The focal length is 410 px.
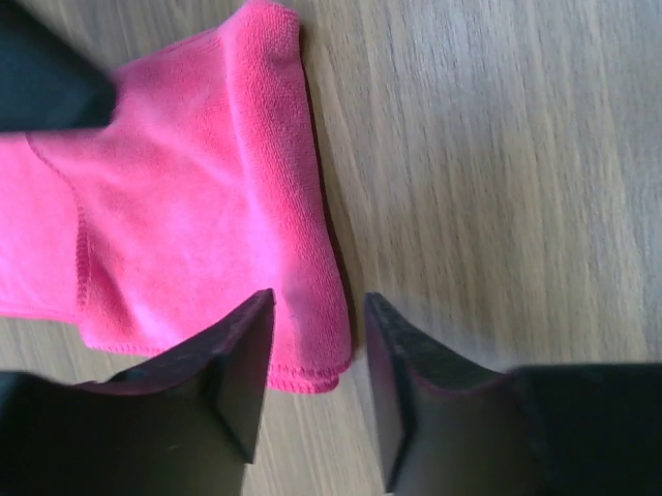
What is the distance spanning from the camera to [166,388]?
6.3cm

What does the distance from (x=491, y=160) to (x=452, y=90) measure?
0.087 ft

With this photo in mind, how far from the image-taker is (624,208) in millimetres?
117

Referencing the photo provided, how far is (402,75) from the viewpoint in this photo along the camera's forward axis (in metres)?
0.14

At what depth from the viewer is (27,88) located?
11.5 centimetres

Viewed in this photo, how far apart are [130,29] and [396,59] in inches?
5.67

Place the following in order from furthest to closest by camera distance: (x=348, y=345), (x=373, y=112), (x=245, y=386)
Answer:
1. (x=348, y=345)
2. (x=373, y=112)
3. (x=245, y=386)

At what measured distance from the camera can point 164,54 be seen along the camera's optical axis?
17.6cm

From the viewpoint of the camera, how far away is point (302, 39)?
155 mm

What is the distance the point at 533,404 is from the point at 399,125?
0.13 meters

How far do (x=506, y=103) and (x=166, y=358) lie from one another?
0.12 m

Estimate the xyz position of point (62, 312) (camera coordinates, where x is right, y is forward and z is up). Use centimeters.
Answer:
(-19.8, 29.3, -4.3)

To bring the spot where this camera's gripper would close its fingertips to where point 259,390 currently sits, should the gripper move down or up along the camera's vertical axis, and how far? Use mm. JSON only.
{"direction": "down", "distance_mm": 26}

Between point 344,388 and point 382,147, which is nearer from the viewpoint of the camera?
point 382,147

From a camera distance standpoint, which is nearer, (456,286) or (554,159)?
(554,159)

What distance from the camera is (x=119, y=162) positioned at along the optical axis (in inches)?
7.72

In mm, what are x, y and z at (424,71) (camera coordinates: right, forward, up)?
(31, 136, 62)

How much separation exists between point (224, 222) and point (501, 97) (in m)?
0.12

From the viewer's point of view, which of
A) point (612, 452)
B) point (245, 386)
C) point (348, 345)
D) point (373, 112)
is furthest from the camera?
point (348, 345)

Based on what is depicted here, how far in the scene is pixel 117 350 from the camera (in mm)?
210

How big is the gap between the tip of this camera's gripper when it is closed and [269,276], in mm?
29

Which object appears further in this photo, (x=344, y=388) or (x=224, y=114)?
(x=344, y=388)

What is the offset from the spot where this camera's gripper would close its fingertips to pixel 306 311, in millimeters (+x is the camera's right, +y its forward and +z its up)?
(-5, 11, -7)

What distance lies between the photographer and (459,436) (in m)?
0.05

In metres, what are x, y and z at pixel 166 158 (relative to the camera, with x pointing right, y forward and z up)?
(-0.077, 0.185, 0.044)

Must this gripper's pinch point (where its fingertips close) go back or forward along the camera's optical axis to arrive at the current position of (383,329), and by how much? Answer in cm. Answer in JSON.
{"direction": "back", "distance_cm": 4.4}

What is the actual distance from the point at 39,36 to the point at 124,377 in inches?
4.81
